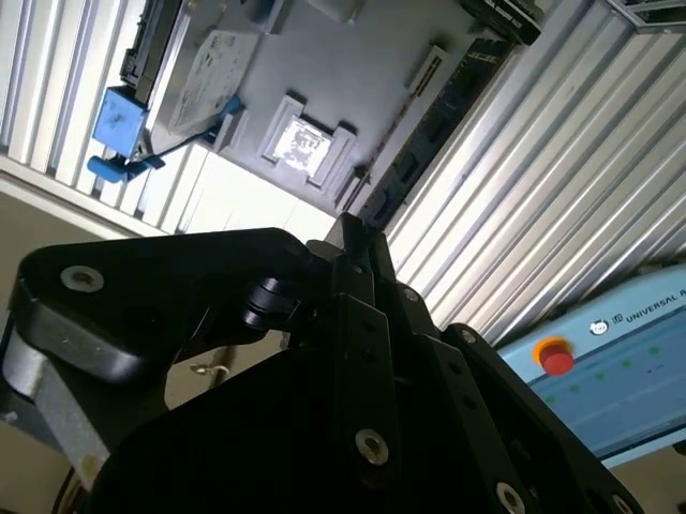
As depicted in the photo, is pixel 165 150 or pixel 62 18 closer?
pixel 165 150

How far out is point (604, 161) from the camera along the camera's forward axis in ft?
1.172

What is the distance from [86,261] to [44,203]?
1.253 feet

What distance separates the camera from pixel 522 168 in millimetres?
361

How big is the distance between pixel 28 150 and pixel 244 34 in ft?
0.774

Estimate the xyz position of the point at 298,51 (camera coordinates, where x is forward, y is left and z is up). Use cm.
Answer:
(31.5, 3.3, 15.3)

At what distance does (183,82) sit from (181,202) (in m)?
0.184

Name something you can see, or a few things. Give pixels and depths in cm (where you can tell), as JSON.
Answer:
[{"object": "dark strip", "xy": [433, 122]}, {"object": "blue pendant", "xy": [600, 343], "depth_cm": 40.4}]

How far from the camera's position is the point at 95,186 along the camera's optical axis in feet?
1.239

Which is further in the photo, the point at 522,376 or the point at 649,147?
the point at 522,376

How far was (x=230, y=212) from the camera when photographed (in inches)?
15.14

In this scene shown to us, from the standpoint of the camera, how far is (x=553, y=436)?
0.085 metres

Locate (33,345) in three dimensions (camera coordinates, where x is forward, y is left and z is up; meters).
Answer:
(0.067, 0.050, -0.014)

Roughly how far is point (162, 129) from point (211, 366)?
424mm

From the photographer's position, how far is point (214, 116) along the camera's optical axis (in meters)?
0.300

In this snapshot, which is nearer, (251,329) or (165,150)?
(251,329)

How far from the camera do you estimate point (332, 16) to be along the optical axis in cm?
30.3

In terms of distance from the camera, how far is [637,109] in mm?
337
